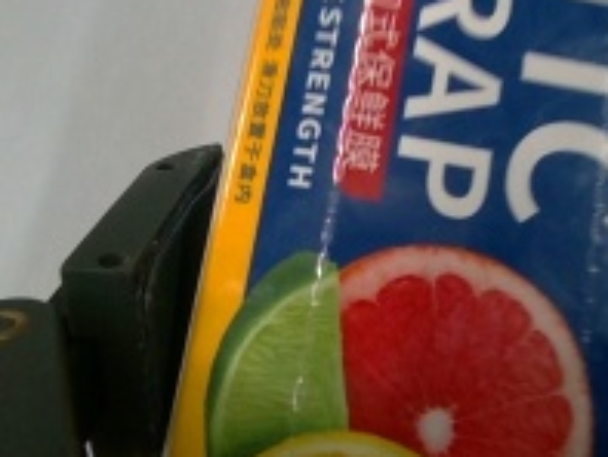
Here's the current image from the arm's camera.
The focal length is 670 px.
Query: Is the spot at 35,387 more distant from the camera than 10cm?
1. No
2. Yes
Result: 1. No
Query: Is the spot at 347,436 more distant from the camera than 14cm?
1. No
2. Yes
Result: 1. No
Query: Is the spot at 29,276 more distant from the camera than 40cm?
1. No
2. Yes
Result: 1. No
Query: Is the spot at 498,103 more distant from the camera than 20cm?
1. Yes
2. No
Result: 2. No
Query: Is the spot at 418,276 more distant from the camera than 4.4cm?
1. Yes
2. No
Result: 1. Yes
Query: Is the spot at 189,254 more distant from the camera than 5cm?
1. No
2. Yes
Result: 2. Yes
